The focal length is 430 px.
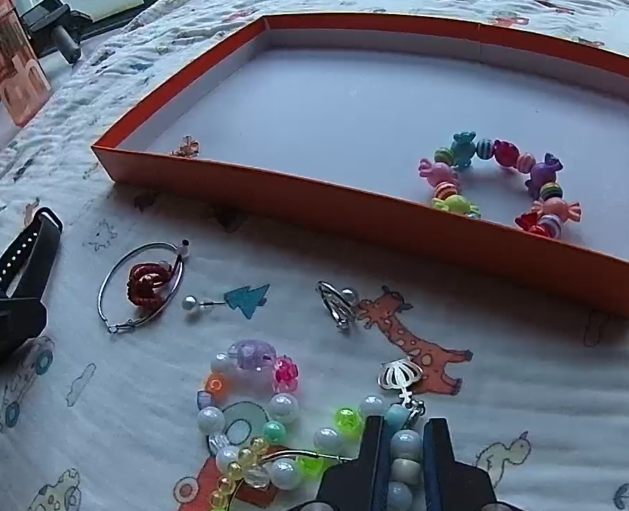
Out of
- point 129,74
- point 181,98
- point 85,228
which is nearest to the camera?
point 85,228

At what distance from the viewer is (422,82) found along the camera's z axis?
0.26 m

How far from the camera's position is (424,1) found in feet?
1.21

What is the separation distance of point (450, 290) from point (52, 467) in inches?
7.11

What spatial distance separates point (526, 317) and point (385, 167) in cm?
10.2

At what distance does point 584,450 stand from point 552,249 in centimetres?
6.6

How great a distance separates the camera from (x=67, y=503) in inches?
5.14

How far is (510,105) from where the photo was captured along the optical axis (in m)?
0.23

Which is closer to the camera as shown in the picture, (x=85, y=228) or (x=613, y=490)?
(x=613, y=490)

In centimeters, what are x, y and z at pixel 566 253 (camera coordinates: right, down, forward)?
(7.9, -0.3, 12.1)

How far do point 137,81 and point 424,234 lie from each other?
14.58 inches

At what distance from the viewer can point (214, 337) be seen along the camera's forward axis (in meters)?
0.17

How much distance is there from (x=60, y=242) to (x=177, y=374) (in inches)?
5.89

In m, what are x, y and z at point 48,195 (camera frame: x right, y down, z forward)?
(-0.210, -0.053, 0.290)

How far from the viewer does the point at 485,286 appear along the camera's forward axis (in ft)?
0.50

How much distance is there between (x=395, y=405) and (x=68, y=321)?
0.17 metres

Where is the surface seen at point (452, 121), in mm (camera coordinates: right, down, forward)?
(73, -75, 222)

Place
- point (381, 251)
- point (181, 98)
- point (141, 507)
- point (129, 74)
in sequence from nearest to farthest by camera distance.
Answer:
point (141, 507), point (381, 251), point (181, 98), point (129, 74)

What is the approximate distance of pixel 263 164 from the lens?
9.12 inches

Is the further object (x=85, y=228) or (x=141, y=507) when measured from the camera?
(x=85, y=228)

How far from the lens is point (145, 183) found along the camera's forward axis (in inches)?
9.53

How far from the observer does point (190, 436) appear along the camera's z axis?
139mm

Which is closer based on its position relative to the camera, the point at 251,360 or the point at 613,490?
the point at 613,490
